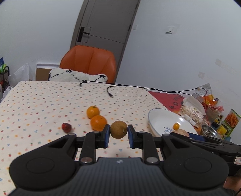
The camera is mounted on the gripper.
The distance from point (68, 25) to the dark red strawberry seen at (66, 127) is 1606 millimetres.
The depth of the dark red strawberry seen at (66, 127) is 236 millimetres.
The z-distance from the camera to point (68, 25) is 1202 millimetres.
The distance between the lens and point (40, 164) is 45 millimetres.
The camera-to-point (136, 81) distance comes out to 1531 millimetres.
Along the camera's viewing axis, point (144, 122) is 386 millimetres out.
